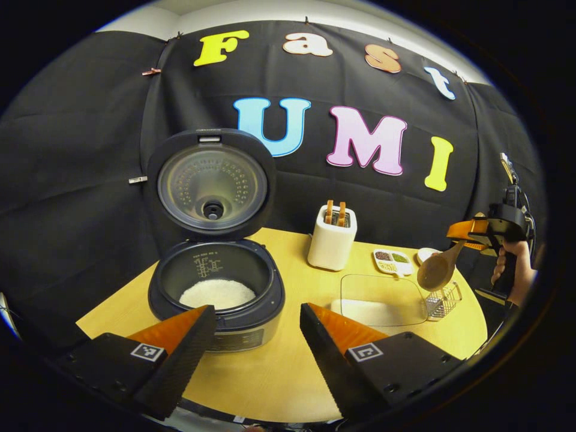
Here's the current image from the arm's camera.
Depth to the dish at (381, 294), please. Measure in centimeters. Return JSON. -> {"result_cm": 44.5}
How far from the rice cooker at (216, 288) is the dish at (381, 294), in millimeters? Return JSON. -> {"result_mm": 432}
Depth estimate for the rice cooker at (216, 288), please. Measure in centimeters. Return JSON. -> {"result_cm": 37.8}
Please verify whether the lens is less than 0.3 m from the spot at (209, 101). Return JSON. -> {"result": false}
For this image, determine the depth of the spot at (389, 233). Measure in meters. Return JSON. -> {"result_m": 0.830}
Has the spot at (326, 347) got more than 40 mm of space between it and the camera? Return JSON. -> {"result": true}
